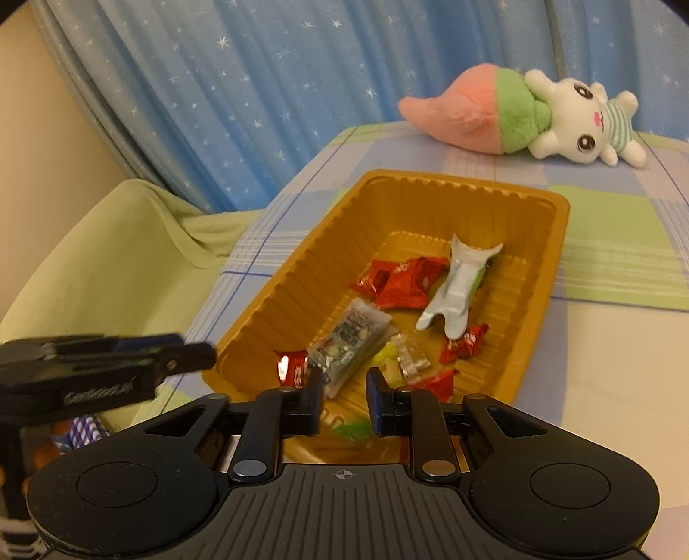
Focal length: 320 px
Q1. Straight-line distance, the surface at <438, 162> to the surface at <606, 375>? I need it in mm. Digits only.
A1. 369

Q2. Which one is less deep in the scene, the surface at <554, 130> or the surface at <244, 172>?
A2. surface at <554, 130>

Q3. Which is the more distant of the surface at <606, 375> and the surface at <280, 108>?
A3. surface at <280, 108>

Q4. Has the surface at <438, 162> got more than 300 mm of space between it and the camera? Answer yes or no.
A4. yes

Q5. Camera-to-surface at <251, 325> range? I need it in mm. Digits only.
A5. 260

